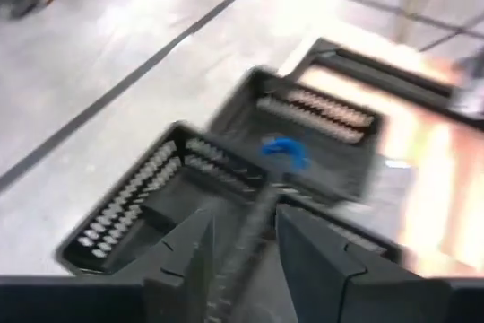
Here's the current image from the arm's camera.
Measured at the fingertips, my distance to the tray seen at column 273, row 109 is 27 cm.
